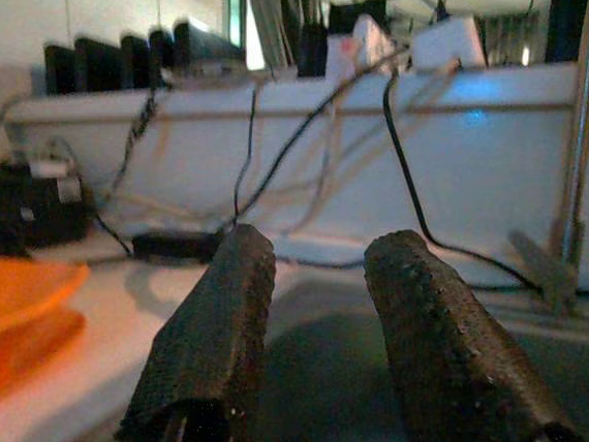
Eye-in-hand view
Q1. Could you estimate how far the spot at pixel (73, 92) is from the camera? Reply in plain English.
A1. About 75.1 cm from the camera.

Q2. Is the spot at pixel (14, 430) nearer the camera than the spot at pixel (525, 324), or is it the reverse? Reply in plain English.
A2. It looks like the spot at pixel (14, 430) is nearer.

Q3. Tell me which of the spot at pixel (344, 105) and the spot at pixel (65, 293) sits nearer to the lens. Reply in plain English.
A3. The spot at pixel (65, 293), I think.

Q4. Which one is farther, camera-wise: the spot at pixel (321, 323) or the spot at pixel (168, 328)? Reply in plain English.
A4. The spot at pixel (321, 323) is more distant.

